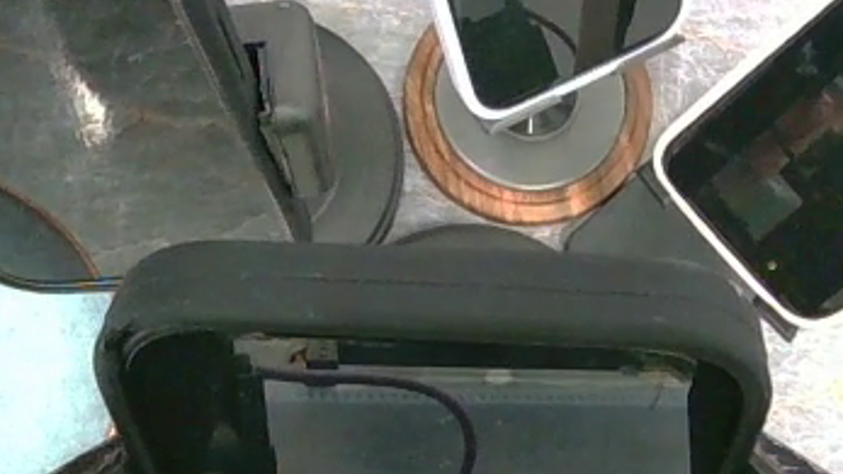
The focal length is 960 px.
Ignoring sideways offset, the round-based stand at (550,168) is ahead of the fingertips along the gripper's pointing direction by 18 cm.
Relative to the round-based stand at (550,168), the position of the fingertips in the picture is lower.
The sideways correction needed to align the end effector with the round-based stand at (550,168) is 4 cm to the right.
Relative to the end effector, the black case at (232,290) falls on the left.
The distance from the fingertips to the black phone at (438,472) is 3 cm.
